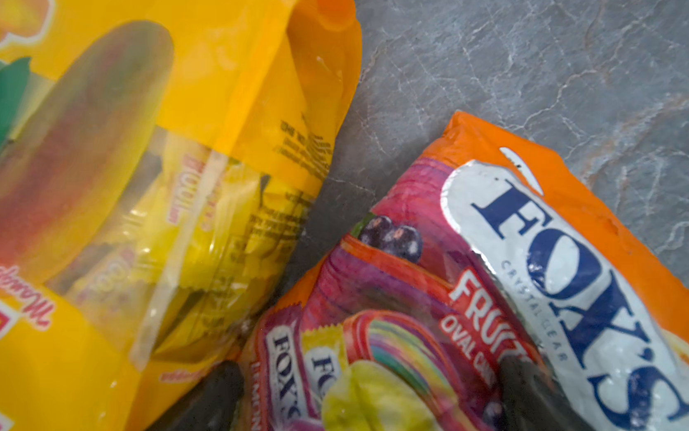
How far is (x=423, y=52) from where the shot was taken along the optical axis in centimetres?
12.6

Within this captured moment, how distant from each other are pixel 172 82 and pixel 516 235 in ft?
0.329

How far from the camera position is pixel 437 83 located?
12.3cm

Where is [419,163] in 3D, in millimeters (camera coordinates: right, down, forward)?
(26, -17, 94)

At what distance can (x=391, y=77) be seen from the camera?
128 millimetres

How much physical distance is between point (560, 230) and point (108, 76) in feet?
0.426

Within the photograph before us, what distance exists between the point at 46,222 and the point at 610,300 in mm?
148

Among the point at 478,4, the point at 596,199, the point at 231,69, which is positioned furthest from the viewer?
the point at 478,4

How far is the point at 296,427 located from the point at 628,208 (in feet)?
0.463

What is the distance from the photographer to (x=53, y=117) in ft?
0.277

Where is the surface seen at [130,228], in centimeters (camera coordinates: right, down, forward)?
(-5.2, 0.3, 7.3)

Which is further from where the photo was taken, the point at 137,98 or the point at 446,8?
the point at 446,8

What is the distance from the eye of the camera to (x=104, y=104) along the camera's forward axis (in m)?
0.080

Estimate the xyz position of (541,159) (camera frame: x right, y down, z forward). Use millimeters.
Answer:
(75, -20, 100)

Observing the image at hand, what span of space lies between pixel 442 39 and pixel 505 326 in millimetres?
115

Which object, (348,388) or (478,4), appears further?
(478,4)

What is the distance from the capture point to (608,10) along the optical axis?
11.1cm

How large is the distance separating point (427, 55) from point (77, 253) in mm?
140

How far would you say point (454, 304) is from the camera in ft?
0.252

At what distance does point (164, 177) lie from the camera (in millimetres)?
73

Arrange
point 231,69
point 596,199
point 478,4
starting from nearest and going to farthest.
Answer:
point 231,69
point 596,199
point 478,4

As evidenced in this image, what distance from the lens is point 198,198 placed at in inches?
2.83
